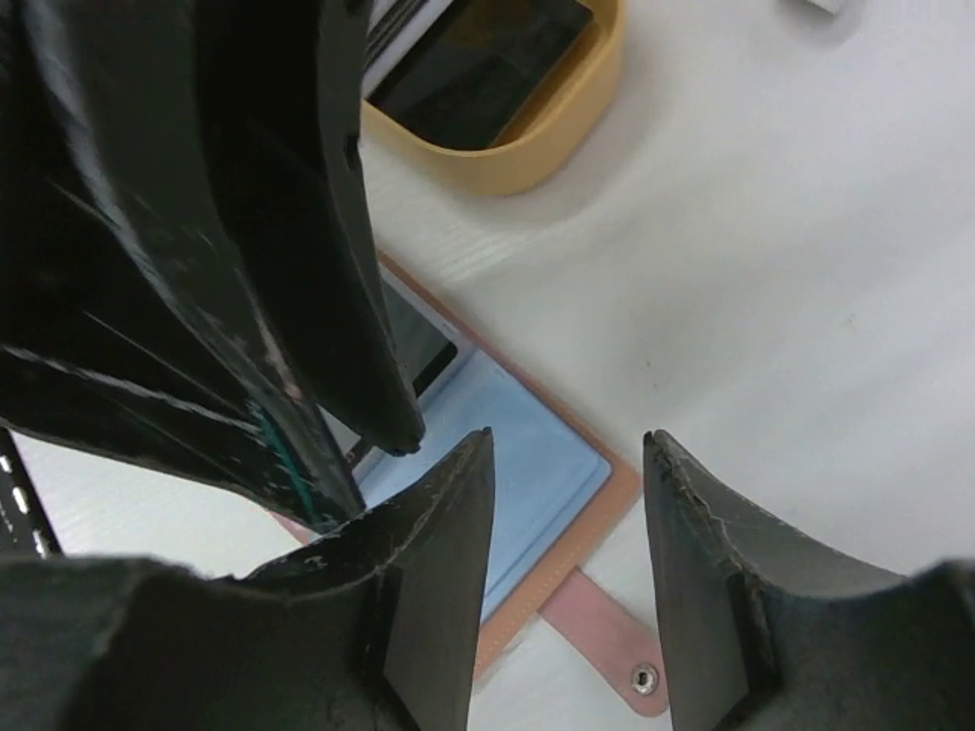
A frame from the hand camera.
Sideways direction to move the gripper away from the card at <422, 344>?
right

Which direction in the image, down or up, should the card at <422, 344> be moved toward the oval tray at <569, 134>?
up

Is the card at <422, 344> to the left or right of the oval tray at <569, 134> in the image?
left

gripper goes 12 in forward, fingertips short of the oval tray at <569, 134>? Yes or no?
no

